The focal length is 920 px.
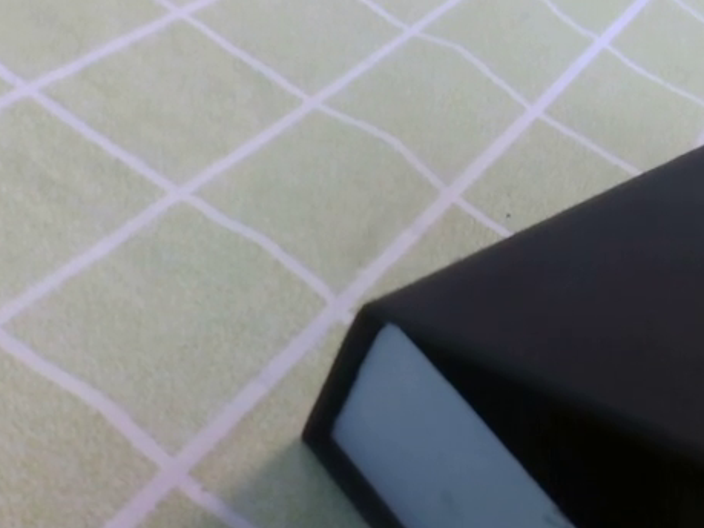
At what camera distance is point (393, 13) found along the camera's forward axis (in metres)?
0.26

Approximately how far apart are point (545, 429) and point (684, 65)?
198 mm

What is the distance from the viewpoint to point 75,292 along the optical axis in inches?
6.44

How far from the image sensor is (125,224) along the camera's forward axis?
177 millimetres

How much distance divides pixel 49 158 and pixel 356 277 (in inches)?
2.53

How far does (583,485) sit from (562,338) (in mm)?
21

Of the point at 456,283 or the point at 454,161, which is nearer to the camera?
the point at 456,283

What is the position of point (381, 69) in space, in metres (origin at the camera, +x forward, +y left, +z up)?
(0.237, -0.007, 0.049)

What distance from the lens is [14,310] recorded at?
0.16 m

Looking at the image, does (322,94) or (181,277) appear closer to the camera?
(181,277)

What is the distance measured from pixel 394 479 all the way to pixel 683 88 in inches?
7.15

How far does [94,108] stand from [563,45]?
14.0cm

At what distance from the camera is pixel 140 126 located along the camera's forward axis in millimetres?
198

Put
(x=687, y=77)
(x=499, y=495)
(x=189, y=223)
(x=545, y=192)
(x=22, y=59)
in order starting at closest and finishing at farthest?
(x=499, y=495)
(x=189, y=223)
(x=22, y=59)
(x=545, y=192)
(x=687, y=77)

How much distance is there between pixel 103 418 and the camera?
0.15 m

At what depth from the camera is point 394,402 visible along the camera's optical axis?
13.9 centimetres

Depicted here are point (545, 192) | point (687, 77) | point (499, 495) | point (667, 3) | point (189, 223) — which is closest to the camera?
point (499, 495)

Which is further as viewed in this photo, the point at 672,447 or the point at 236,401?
the point at 236,401

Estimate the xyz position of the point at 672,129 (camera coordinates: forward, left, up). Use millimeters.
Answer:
(259, -89, 37)

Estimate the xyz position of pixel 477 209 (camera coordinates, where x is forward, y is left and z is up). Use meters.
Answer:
(0.211, -0.029, 0.012)

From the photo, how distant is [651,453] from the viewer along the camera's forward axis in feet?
0.34

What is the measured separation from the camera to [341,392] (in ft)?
0.48

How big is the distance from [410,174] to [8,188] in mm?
85
